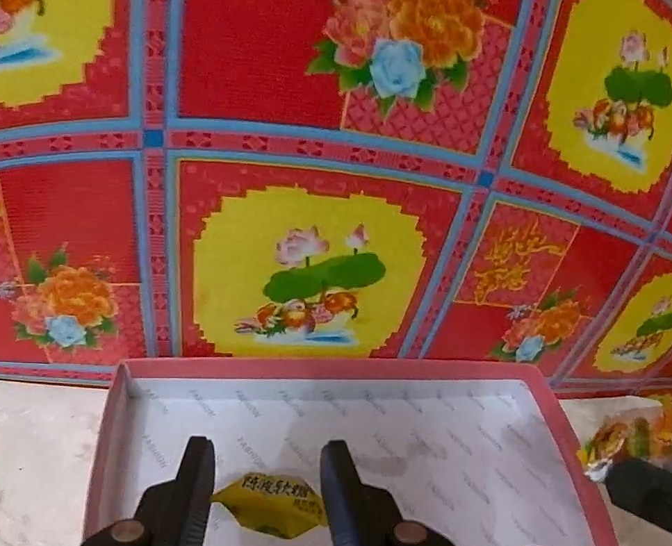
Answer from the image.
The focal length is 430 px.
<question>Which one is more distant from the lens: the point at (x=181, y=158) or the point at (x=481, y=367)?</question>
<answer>The point at (x=481, y=367) is deeper.</answer>
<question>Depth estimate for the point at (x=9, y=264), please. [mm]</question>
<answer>I'd say 164 mm.</answer>
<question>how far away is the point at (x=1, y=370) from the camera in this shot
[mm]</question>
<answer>It's about 202 mm away.</answer>
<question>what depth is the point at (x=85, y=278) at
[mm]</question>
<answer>Roughly 181 mm from the viewpoint.</answer>
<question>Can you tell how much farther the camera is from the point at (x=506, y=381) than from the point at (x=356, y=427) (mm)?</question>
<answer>The point at (x=506, y=381) is farther by 41 mm.</answer>
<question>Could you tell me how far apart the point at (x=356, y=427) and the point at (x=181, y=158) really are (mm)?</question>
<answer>Roughly 180 mm in a straight line.</answer>
